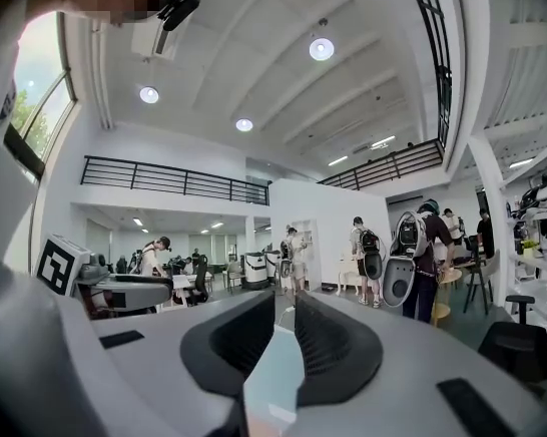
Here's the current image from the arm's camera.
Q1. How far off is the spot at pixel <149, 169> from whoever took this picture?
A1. 3.54 m

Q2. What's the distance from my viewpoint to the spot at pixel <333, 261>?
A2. 3.61 m

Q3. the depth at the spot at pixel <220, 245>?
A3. 8.23 m

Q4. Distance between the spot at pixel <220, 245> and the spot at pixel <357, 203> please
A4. 7.23 m

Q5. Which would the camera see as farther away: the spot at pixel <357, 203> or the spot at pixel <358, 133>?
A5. the spot at pixel <358, 133>

